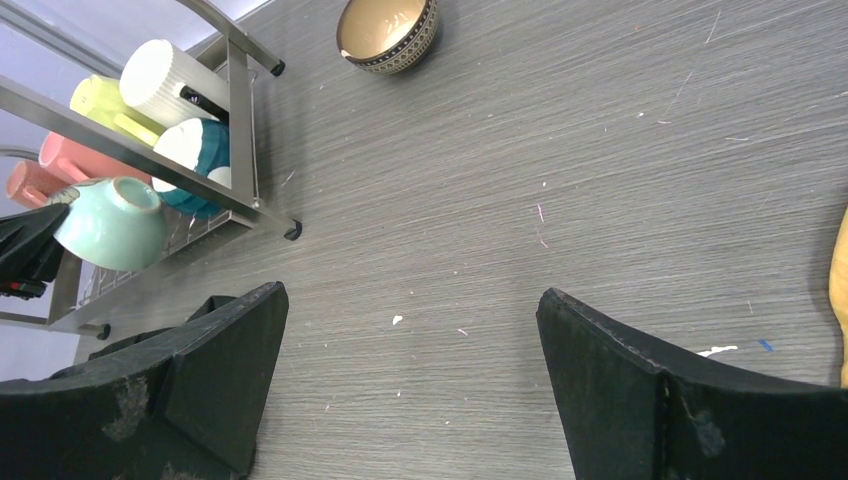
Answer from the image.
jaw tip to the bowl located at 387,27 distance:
35.4 centimetres.
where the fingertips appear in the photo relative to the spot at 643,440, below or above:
Above.
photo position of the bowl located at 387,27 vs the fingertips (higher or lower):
Higher.
